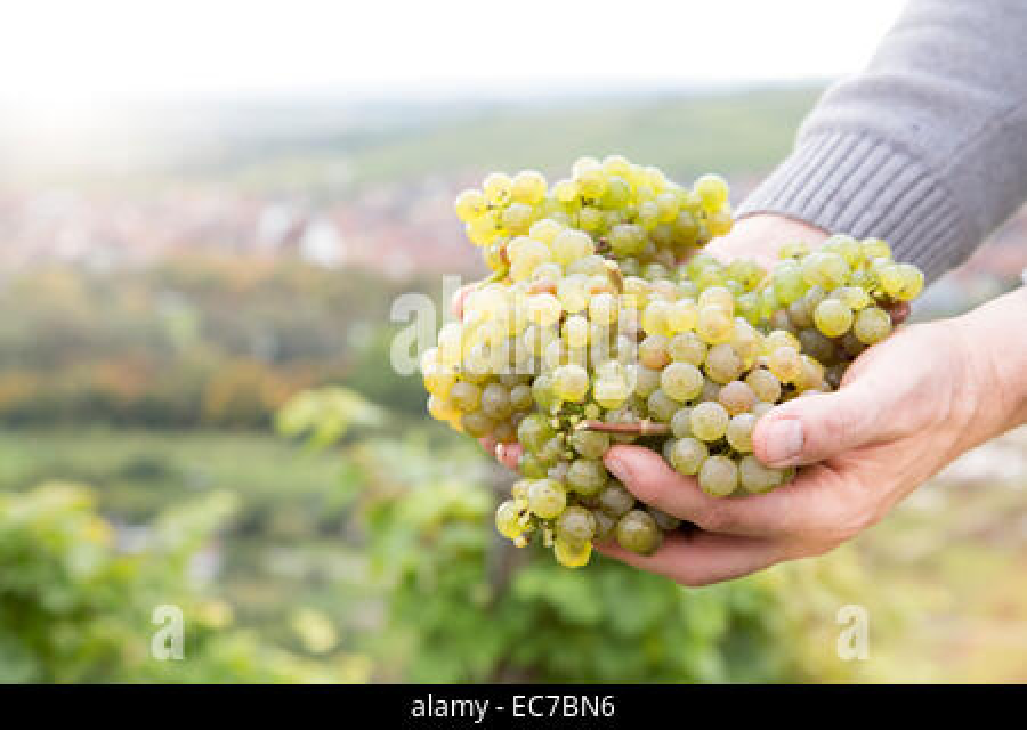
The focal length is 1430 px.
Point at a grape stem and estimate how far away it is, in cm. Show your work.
Pixel: (626, 427)
Edges: (576, 427), (669, 430)
Size in the image = √((669 − 576)² + (430 − 427)²) = 93 px
Physical size ≈ 3.5 cm
Depth = focal length × physical size / size in the image = 1430 × 3.5 / 93 = 53.8 cm
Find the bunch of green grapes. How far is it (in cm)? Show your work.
Pixel: (637, 341)
Edges: (432, 391), (920, 277)
Size in the image = √((920 − 432)² + (391 − 277)²) = 501 px
Physical size ≈ 19.2 cm
Depth = focal length × physical size / size in the image = 1430 × 19.2 / 501 = 54.8 cm
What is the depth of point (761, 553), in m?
0.587
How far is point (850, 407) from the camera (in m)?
0.523
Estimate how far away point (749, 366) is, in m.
0.535
